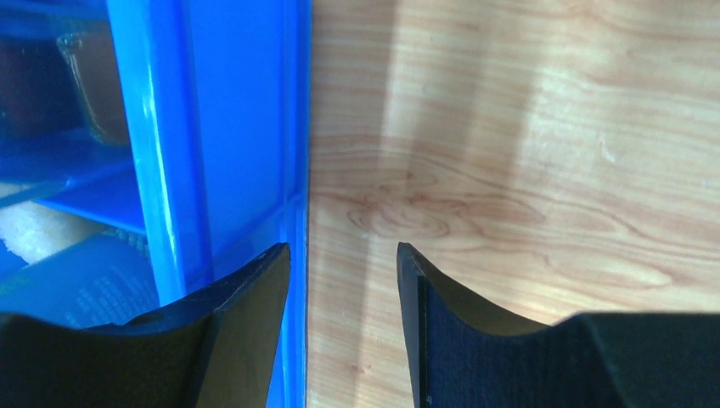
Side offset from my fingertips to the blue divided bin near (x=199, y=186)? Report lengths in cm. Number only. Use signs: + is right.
-4

